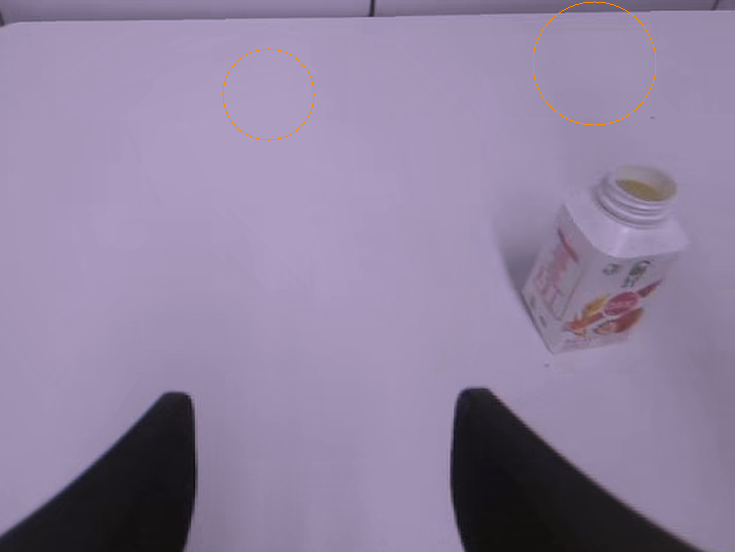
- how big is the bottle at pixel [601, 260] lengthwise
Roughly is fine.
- 12 centimeters
